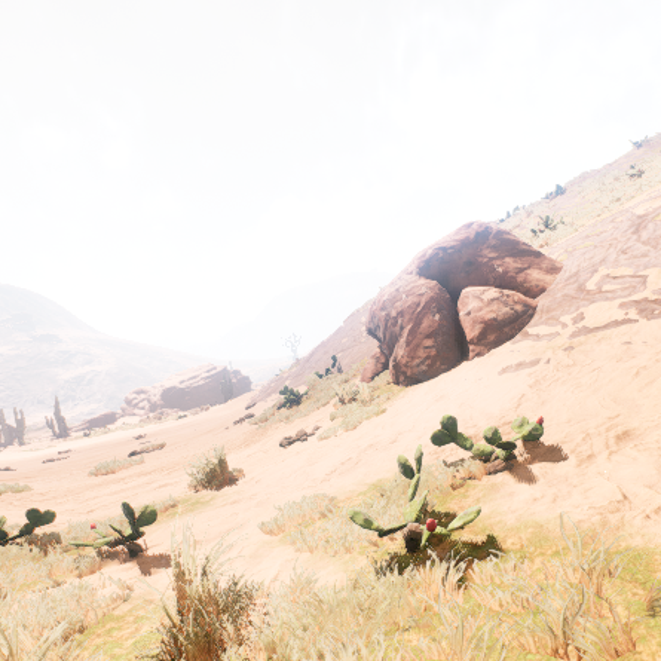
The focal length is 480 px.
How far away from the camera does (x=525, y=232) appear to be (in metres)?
14.2

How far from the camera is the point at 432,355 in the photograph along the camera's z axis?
770 centimetres

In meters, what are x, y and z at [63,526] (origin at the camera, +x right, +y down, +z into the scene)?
(-2.81, 2.12, 5.25)

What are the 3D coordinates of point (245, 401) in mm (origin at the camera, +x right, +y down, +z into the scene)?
(-4337, 3906, 25619)

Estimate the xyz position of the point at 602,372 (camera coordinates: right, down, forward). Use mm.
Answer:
(2830, 437, 4621)

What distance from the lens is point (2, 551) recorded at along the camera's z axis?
155 inches

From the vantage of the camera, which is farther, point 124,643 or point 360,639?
point 124,643

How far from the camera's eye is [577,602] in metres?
1.42

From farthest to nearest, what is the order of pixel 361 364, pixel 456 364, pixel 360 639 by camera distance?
pixel 361 364 → pixel 456 364 → pixel 360 639

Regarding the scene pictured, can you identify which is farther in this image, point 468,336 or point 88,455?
point 88,455

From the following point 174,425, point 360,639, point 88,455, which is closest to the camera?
point 360,639

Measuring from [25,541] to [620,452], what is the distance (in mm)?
4977

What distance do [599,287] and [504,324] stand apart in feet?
4.86

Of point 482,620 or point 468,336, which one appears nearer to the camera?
point 482,620

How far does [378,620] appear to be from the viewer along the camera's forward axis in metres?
1.75

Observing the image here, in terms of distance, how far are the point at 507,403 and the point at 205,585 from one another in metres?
3.84

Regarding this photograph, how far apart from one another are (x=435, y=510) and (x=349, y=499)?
971mm

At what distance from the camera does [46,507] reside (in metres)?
6.54

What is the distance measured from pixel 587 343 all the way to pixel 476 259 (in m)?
3.62

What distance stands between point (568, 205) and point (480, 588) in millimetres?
15919

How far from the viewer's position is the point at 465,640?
1564 millimetres

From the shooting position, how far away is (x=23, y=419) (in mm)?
47681

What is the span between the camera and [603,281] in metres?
6.93
